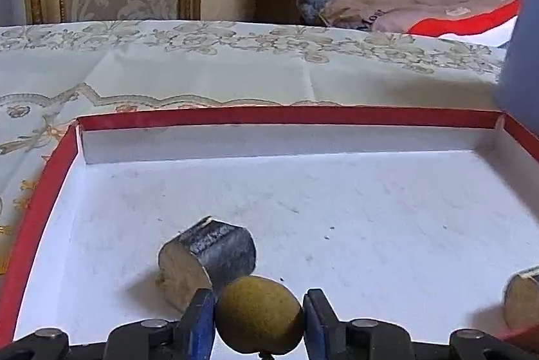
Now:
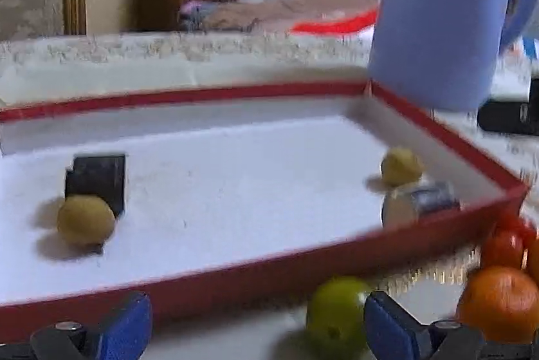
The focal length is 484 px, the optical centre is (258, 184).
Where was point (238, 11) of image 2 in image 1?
[361, 0]
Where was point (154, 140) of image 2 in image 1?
[258, 162]
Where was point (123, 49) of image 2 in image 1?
[235, 38]
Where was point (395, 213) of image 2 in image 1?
[521, 299]
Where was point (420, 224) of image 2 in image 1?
out of view
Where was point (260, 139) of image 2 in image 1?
[377, 172]
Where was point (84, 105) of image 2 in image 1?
[182, 117]
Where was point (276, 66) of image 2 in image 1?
[399, 75]
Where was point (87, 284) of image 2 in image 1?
hidden
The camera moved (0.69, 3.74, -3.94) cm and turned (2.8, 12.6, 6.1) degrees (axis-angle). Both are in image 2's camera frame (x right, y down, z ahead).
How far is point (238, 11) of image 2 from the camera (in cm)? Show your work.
Match in image 1: (361, 0)
Lens distortion: too large to triangulate
Depth by eye ≈ 121.4 cm
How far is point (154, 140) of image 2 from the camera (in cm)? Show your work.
Match in image 1: (258, 162)
Lens distortion: small
With the camera's turn undone = (258, 162) rotated by (-2.8, -12.6, -6.1) degrees = (149, 191)
Parallax in y = 191 - 140 = 51 px
Pixels from centre = 191 - 184 = 7 px
Depth = (focal length * move down - pixels from centre * move ahead) / parallax = (484 * 3.74 - 7 * (-3.94)) / 51 = (1810.16 - (-27.58)) / 51 = 1837.74 / 51 = 36.0 cm
